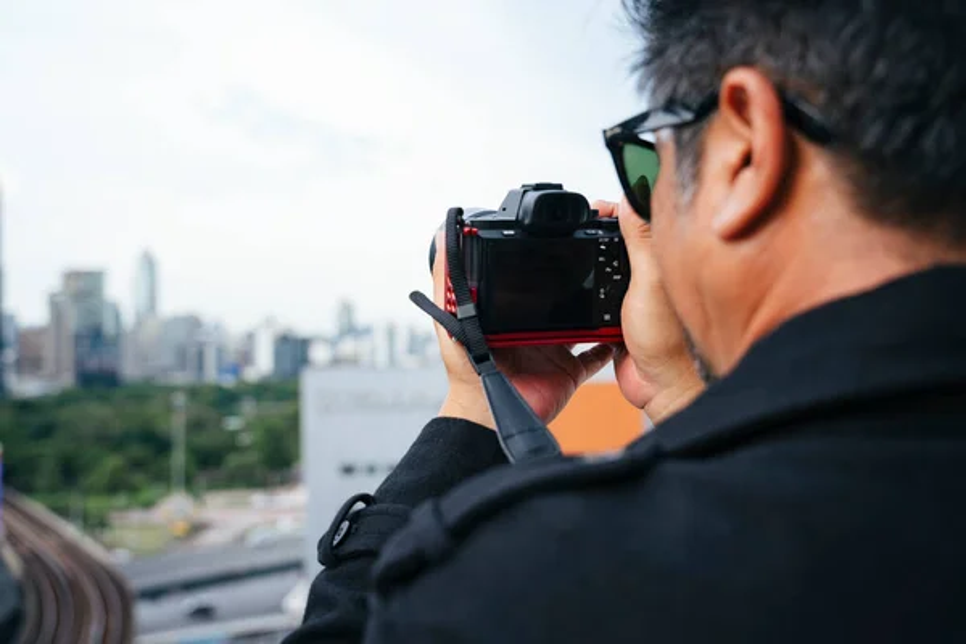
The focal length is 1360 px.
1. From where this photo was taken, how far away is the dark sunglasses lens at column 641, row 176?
81.2 cm
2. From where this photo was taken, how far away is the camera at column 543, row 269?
97.6 cm
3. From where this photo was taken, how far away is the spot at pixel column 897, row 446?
62.4 cm
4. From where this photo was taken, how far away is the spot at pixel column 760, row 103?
67.7 cm
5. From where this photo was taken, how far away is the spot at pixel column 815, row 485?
62.2 cm
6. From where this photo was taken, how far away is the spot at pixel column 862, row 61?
66.1 cm
